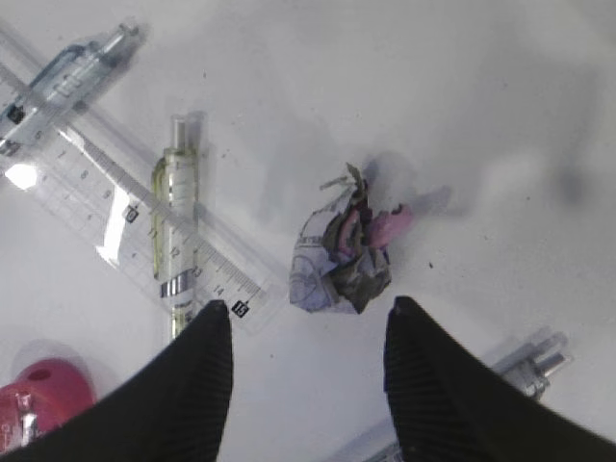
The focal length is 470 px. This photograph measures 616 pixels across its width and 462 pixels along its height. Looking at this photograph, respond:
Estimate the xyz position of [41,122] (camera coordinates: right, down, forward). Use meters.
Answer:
(-0.092, -0.031, 0.164)

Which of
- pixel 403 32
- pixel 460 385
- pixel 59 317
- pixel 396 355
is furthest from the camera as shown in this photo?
pixel 59 317

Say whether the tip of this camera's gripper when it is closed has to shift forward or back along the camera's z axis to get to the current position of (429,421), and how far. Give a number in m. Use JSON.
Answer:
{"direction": "back", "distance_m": 0.034}

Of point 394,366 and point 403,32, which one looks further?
point 403,32

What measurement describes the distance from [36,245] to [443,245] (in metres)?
0.152

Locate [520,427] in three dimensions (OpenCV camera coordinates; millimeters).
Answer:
(30, 30, 67)

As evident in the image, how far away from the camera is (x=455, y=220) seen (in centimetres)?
16.4

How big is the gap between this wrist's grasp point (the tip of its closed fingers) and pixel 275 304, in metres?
0.058

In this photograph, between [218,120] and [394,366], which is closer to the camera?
[394,366]

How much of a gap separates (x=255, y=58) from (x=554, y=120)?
0.100 meters

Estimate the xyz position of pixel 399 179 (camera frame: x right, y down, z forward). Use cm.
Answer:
(3.1, -1.1, 16.3)

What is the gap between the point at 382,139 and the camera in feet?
0.527

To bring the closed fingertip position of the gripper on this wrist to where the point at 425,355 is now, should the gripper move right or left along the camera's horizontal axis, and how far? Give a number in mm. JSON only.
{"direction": "right", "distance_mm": 23}

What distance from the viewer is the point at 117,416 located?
0.069 meters

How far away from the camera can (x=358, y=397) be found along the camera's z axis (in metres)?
0.181

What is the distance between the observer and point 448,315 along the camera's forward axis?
0.171m

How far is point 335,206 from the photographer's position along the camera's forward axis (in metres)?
0.149

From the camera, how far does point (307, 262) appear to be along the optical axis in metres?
0.148

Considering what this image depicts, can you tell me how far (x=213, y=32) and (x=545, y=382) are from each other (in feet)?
0.540

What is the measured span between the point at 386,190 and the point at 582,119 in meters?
0.066

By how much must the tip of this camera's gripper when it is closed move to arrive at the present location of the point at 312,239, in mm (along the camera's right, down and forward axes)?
(2, -17, 30)

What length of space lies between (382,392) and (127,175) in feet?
0.404

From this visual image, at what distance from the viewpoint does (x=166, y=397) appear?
7.5cm

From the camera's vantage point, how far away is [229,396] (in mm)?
114

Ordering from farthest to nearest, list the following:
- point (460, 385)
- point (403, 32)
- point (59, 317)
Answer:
point (59, 317), point (403, 32), point (460, 385)

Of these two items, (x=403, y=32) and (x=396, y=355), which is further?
(x=403, y=32)

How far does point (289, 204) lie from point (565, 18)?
106mm
